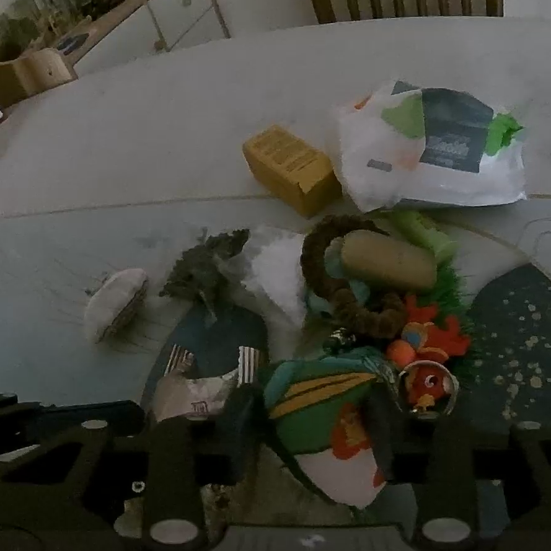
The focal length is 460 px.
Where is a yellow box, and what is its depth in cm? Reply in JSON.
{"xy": [291, 169], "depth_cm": 28.7}
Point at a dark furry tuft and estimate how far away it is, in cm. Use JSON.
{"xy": [207, 268], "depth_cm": 26.1}
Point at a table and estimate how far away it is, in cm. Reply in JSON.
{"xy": [130, 132], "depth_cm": 46.3}
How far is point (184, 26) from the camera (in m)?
1.020
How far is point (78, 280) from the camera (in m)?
0.330
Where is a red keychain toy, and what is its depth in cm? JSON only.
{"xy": [431, 386], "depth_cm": 20.2}
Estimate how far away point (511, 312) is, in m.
0.221
